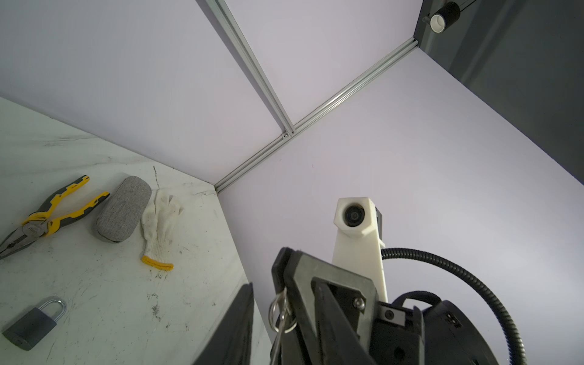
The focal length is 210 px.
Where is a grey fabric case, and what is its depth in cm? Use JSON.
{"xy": [121, 208], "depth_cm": 38.8}
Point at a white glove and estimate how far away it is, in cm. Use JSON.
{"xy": [158, 220], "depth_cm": 48.1}
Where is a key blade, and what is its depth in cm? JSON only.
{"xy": [278, 343], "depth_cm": 12.3}
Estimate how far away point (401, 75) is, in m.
0.759
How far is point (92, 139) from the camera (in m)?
0.456
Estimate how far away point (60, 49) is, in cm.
35.6
